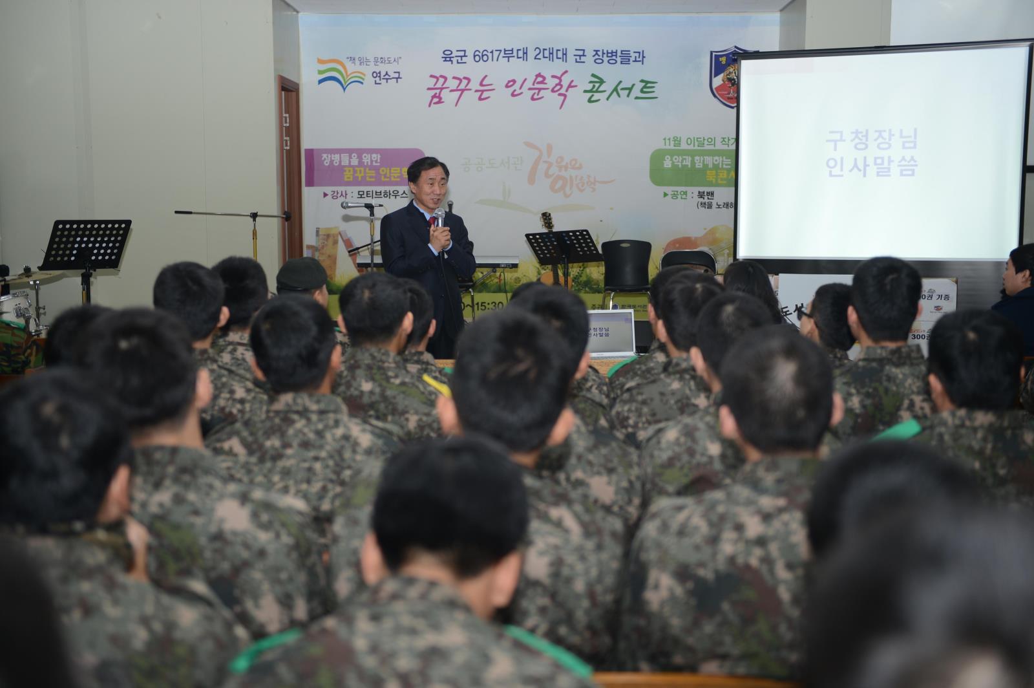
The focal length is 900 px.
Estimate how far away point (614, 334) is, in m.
4.32
